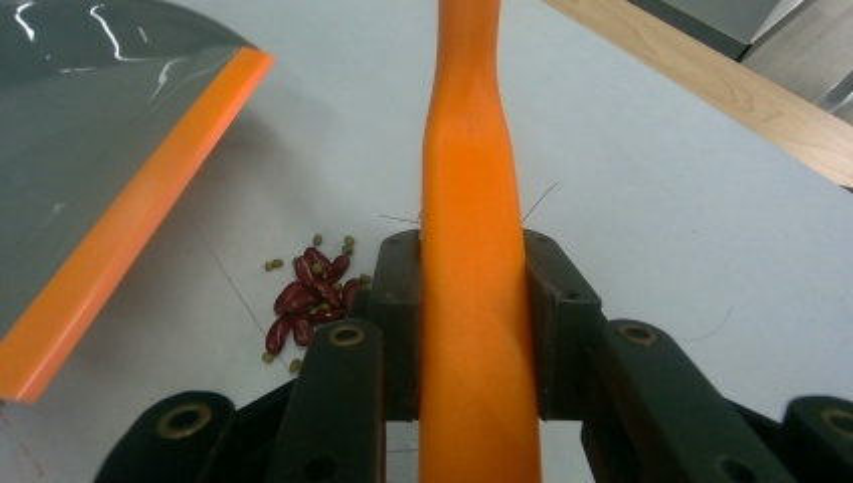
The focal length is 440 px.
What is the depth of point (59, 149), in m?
0.229
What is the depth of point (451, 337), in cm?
8.3
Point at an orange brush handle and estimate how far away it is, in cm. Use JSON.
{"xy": [477, 387], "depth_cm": 7.8}
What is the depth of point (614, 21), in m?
0.365
